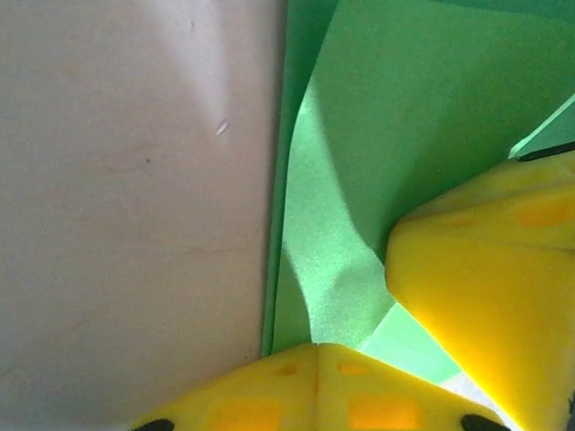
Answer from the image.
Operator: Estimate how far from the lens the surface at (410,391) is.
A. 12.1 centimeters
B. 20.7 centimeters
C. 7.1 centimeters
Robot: C
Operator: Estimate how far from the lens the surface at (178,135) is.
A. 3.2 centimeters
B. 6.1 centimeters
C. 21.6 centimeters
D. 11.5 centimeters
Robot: B
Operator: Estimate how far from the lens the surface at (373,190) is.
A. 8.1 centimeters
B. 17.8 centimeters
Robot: A
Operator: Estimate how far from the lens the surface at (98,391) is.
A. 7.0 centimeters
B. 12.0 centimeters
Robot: A
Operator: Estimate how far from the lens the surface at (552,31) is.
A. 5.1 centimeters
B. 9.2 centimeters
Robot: B
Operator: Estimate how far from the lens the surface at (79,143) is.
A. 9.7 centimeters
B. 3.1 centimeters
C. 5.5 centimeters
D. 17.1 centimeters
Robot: C
